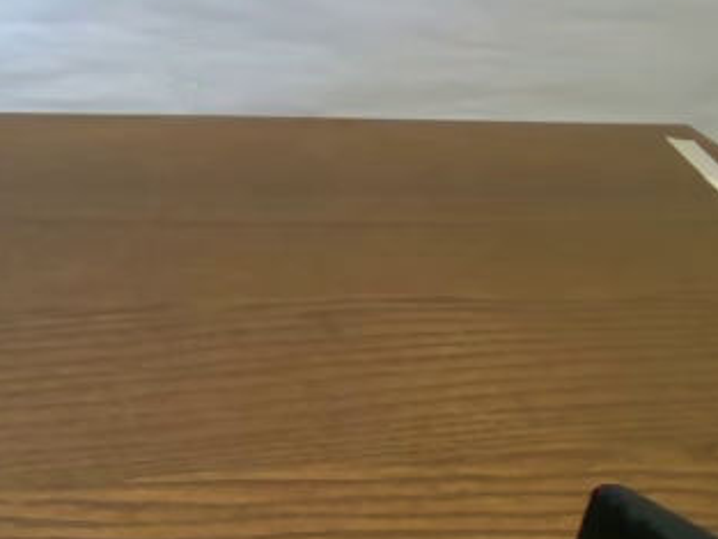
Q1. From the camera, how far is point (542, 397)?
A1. 39.3 centimeters

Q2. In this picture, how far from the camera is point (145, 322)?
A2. 38.2 centimeters

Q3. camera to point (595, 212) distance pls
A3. 57.4 centimeters

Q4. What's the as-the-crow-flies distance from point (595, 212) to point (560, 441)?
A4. 24.8 centimeters

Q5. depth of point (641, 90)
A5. 71.1 centimeters

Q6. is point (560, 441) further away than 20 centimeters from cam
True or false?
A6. true

